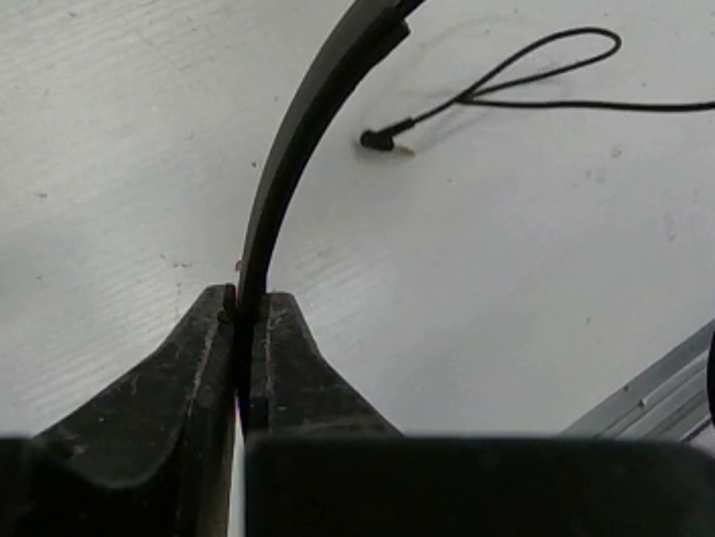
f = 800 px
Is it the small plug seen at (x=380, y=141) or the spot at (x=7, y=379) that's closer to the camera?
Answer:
the spot at (x=7, y=379)
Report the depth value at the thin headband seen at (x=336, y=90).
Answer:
11 cm
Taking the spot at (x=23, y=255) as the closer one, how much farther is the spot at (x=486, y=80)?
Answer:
9 cm
